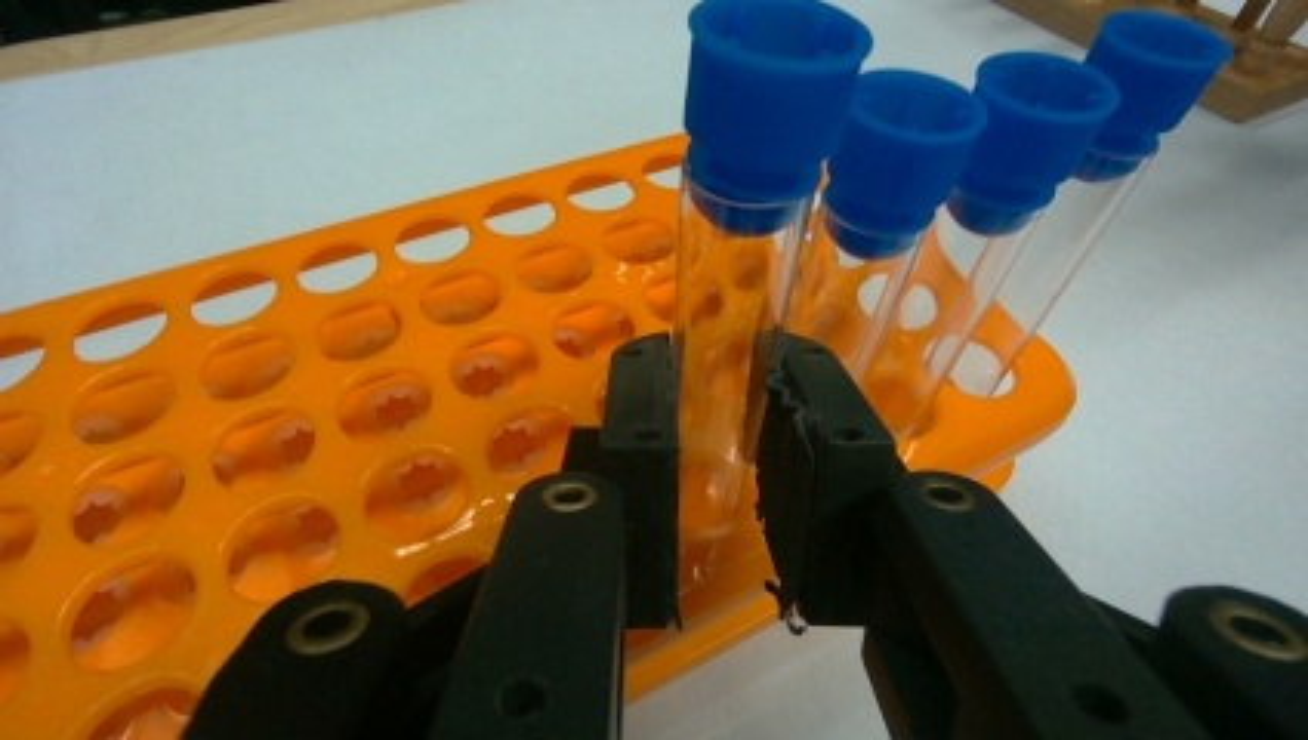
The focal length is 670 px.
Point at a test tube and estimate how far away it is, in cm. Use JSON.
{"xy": [1161, 53], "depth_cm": 9.0}
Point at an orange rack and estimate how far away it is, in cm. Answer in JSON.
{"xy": [288, 408], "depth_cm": 12.9}
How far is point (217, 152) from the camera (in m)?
0.27
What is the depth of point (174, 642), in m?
0.10
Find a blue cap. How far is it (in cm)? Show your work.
Pixel: (914, 124)
Edges: (864, 258), (930, 75)
Span in pixels = sqrt((930 - 864)^2 + (258 - 75)^2) = 195 px
True span ≈ 1.9 cm
Depth = focal length * true span / span in pixels = 670 * 1.9 / 195 = 6.5 cm
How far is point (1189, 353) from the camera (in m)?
0.21
